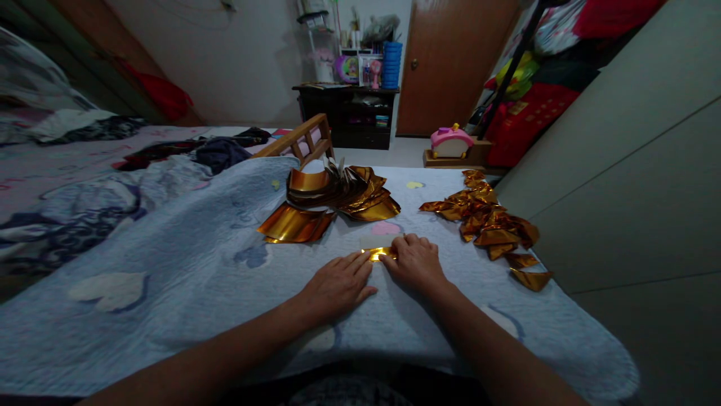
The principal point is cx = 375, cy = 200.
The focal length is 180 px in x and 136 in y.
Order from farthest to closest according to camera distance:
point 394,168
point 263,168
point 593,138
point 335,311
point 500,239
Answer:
point 593,138, point 394,168, point 263,168, point 500,239, point 335,311

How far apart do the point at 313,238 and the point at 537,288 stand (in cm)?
44.6

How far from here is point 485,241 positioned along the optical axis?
1.211 feet

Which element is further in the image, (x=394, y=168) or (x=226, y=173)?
(x=394, y=168)

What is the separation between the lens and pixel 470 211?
0.429 meters

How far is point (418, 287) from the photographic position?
0.903 ft

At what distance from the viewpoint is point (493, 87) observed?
4.537ft

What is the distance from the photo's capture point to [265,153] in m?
0.559

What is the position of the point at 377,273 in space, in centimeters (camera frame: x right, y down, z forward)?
(0.4, 18.3, 33.0)

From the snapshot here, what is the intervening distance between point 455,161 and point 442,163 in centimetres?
8.7

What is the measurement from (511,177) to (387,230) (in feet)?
3.510

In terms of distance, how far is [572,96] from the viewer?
74.5cm

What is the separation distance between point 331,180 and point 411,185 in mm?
261

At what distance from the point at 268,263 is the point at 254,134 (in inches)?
39.06

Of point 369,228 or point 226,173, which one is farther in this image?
point 226,173

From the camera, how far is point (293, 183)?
1.438 feet

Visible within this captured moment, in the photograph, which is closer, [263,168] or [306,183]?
[306,183]

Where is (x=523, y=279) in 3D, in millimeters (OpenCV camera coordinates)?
(272, 192, 320)

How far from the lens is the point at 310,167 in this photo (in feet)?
2.087

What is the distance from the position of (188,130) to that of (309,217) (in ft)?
4.637

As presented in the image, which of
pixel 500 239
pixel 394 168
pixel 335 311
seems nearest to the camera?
pixel 335 311

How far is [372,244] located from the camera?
38.4 centimetres

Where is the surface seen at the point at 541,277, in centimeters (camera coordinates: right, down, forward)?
(30.6, 18.9, 32.1)
